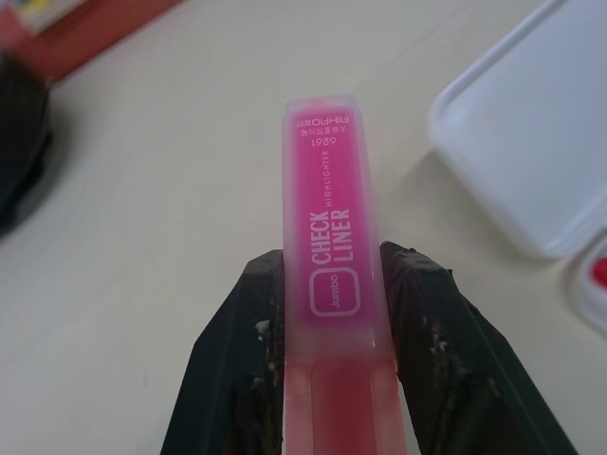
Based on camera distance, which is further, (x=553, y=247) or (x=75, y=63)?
(x=75, y=63)

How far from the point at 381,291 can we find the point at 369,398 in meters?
0.024

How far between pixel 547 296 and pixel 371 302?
0.385 feet

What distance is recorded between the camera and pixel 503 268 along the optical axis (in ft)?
0.556

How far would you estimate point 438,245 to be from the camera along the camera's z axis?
0.602 feet

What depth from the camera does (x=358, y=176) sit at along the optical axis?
0.332 ft

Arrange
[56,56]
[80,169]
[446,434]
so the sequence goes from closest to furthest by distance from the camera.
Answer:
[446,434] → [80,169] → [56,56]

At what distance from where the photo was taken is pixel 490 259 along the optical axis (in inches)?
6.81

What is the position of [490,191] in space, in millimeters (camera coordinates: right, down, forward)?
(77, -16, 153)

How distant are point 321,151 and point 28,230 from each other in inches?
11.35

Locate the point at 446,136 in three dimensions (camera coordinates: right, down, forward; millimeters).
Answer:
(58, -38, 152)

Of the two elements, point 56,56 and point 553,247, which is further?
point 56,56

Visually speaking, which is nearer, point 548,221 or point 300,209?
point 300,209

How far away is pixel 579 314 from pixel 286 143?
13.9 centimetres

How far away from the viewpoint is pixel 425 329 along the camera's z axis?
0.213ft

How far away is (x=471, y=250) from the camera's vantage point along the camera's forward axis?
0.177m

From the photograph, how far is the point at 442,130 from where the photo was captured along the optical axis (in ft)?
0.499

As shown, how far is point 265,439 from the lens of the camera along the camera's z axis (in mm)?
64

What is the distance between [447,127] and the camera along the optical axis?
152 millimetres

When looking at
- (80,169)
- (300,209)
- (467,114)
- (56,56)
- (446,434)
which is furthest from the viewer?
(56,56)

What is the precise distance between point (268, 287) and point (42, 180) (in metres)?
0.330

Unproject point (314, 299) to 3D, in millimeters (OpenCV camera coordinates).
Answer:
(3, 16, 85)

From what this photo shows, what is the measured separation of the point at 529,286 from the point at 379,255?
110mm
